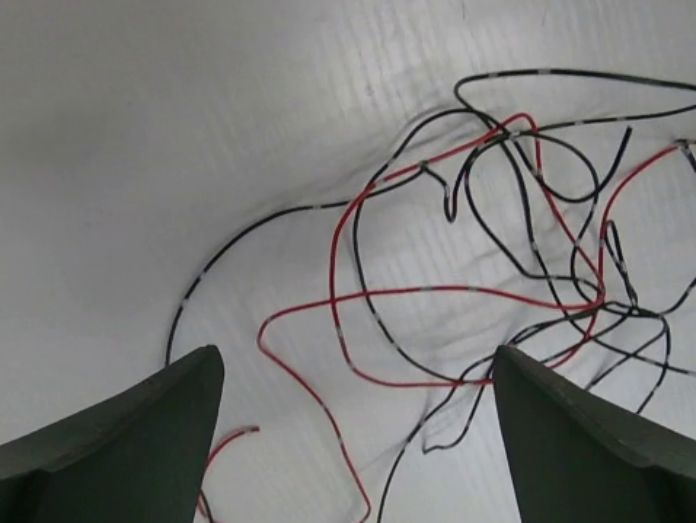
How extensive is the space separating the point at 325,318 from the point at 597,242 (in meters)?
0.108

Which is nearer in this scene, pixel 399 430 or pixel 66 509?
pixel 66 509

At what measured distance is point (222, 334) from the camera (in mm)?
206

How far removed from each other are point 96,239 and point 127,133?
3.7cm

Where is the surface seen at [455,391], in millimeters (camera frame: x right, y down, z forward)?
(42, 53, 227)

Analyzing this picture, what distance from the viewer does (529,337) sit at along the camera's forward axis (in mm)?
223

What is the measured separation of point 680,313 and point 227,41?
7.98 inches

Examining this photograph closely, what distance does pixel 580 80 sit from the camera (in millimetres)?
194

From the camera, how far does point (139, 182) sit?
0.185 meters

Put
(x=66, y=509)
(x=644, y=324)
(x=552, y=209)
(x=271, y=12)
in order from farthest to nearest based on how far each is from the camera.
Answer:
(x=644, y=324), (x=552, y=209), (x=271, y=12), (x=66, y=509)

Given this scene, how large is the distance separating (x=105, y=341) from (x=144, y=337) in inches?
0.55

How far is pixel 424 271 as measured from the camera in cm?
20.8

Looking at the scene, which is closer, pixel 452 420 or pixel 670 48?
pixel 670 48

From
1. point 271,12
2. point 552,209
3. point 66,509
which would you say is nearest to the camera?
point 66,509

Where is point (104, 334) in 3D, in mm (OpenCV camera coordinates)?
(-89, 26, 200)

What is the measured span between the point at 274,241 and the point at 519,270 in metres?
0.092

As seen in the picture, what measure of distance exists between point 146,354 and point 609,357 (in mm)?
185

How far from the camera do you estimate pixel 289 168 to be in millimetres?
191

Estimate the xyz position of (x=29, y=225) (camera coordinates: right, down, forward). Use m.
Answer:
(-0.105, -0.012, 0.185)

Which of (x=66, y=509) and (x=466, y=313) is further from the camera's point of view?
(x=466, y=313)

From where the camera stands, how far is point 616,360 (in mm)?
232

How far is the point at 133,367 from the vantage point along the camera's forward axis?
8.06 inches

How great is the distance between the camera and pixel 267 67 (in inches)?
7.08
